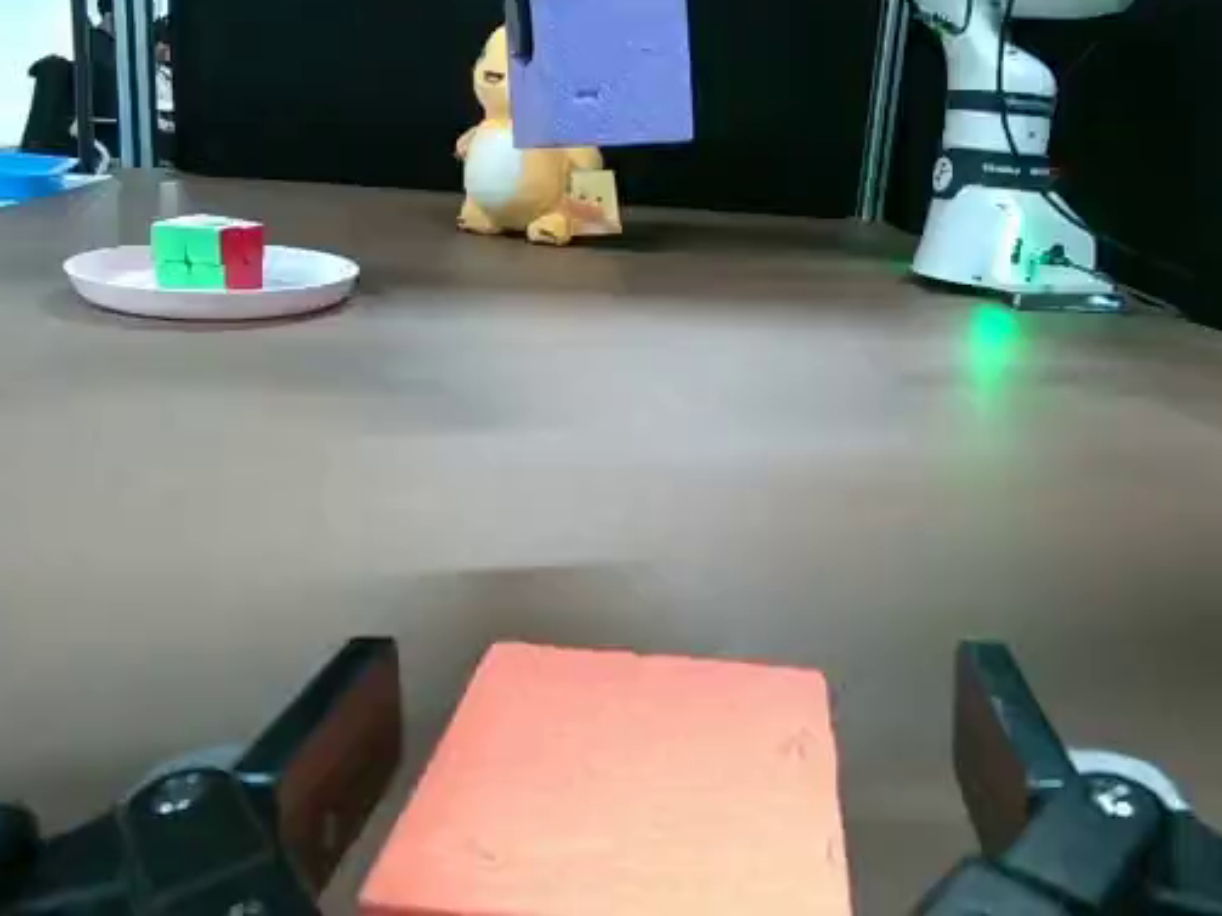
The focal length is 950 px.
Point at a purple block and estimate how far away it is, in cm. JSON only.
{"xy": [608, 76], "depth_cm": 36.3}
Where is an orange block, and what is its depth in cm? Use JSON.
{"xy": [596, 783], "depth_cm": 13.4}
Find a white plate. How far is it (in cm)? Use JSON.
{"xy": [115, 278], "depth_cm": 63.9}
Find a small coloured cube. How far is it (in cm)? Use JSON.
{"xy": [207, 253], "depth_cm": 62.1}
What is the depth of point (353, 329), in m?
0.62
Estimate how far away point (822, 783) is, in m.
0.14
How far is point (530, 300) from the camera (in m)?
0.76
